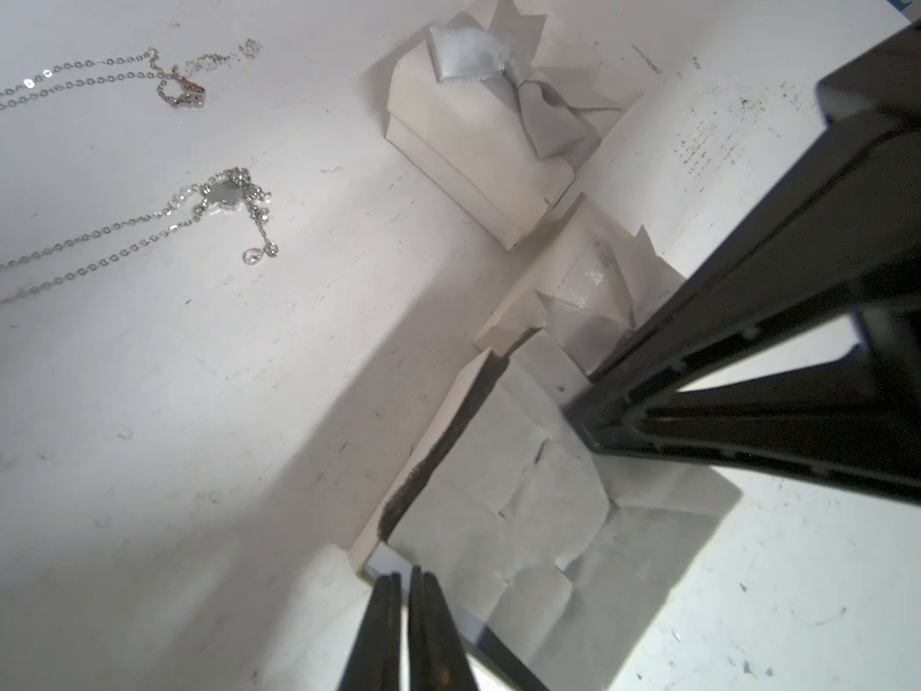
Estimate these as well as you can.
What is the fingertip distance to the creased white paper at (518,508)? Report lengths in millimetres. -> roughly 34 mm
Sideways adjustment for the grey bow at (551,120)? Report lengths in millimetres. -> 51 mm right
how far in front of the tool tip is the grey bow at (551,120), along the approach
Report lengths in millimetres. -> roughly 99 mm
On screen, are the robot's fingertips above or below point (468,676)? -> above
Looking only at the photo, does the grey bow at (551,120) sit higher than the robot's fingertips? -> yes
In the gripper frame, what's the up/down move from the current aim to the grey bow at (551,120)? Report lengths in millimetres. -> 92 mm up
